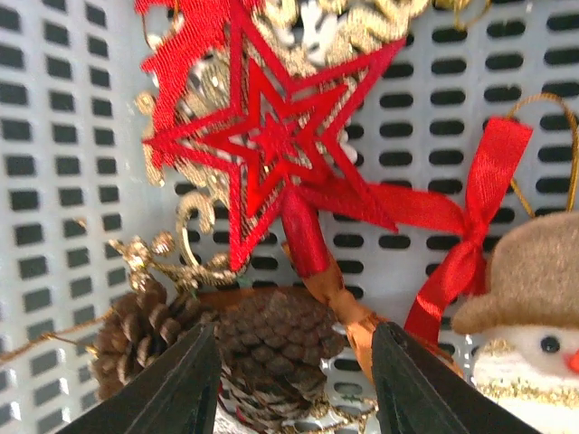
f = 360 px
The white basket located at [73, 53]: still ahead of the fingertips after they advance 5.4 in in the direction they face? nope
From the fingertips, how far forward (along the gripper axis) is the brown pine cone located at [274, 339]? 0.7 cm or so.
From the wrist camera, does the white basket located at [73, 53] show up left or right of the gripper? Left, judging by the image.
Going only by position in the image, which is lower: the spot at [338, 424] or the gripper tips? In the image, the spot at [338, 424] appears lower than the gripper tips.
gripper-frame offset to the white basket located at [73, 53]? Shift 7.4 cm to the left, 7.0 cm up and 5.5 cm forward.
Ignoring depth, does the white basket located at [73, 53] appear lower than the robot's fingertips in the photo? Nope.
